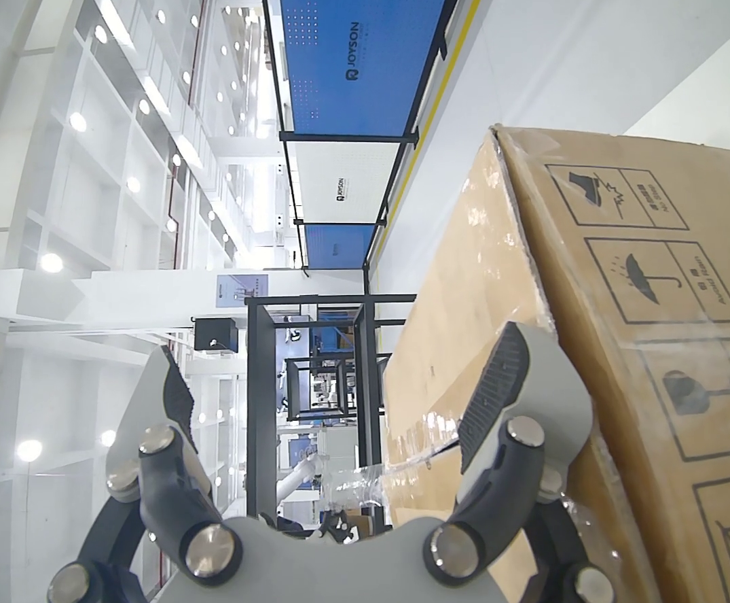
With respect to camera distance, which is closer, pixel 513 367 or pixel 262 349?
pixel 513 367

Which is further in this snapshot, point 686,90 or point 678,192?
point 686,90

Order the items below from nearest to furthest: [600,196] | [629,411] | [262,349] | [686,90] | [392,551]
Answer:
[392,551]
[629,411]
[600,196]
[686,90]
[262,349]

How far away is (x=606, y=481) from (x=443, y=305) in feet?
0.388

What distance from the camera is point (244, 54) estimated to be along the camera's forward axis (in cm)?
608.8

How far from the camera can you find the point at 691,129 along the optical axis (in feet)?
0.671

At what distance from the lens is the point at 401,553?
2.21 inches

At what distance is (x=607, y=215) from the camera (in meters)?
0.116

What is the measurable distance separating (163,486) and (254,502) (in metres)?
0.895

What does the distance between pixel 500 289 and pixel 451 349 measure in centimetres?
6.1

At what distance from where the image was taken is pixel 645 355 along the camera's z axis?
0.090m

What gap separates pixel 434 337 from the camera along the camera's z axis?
0.208 metres

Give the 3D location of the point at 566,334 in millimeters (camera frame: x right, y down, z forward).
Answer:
(63, 11, 104)

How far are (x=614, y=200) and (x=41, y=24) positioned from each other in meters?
5.285

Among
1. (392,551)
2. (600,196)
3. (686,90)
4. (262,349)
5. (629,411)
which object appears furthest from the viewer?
(262,349)

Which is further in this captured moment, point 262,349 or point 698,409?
point 262,349

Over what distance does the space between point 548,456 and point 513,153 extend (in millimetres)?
109

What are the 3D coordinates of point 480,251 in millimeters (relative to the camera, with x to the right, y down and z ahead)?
(49, -20, 144)

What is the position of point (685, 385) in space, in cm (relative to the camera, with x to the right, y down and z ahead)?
(8.7, 2.3, 8.7)

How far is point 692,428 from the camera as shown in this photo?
0.081m

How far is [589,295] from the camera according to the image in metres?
0.098

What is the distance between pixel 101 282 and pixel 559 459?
4500 millimetres

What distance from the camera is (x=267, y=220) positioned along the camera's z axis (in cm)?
586.8
